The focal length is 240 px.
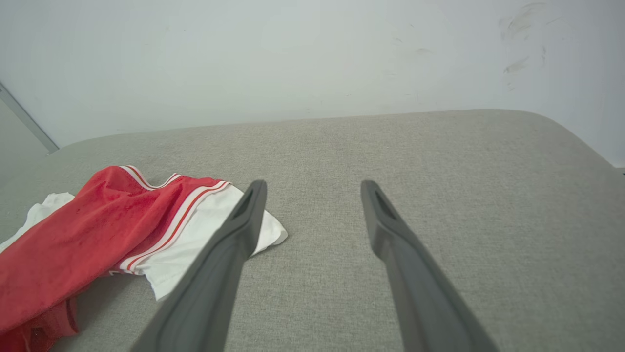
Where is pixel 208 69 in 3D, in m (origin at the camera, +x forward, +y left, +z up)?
(0.589, 0.255, 0.259)

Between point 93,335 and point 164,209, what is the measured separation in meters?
0.131

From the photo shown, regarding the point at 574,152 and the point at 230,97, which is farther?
the point at 230,97

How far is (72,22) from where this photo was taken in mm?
551

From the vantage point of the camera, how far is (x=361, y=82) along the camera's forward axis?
56.5 cm

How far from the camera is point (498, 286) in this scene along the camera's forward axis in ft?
0.635

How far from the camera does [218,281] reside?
0.063 meters

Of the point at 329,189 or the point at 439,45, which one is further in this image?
the point at 439,45

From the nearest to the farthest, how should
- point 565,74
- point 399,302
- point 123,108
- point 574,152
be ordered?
1. point 399,302
2. point 574,152
3. point 565,74
4. point 123,108

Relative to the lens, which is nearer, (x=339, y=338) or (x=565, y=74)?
(x=339, y=338)

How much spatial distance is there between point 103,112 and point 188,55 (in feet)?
1.265

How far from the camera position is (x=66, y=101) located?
707mm

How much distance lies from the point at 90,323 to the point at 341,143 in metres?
0.359

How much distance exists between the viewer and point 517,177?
278 millimetres

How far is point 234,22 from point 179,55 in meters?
0.171

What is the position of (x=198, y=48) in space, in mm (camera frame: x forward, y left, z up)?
(561, 268, 298)

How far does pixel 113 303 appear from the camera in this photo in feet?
0.746

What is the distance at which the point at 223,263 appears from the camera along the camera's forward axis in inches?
2.65

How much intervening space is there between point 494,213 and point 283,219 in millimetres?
226

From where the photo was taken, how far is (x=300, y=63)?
0.556 metres

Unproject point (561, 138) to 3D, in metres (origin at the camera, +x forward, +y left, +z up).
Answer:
(0.335, -0.372, 0.052)

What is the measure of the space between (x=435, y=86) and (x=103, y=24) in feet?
2.648

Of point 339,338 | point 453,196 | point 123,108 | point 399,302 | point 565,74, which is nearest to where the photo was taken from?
point 399,302
